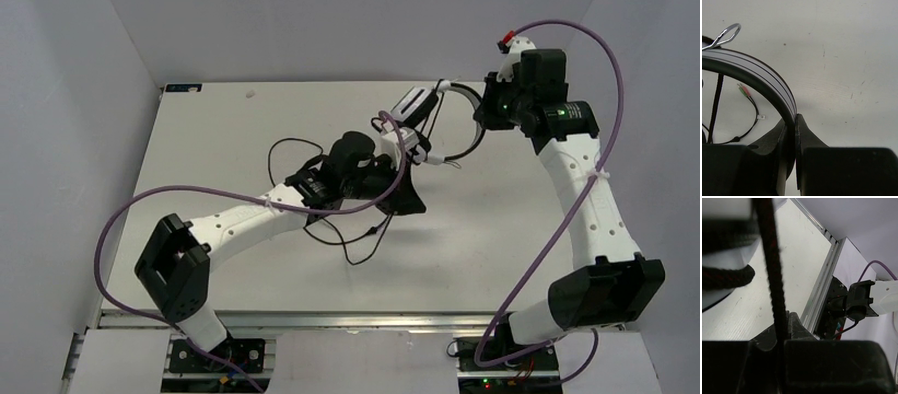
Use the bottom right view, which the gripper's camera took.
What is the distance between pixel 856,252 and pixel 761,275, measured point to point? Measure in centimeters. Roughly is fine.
43 centimeters
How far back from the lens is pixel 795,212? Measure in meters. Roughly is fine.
0.48 meters
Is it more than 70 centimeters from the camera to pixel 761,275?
No
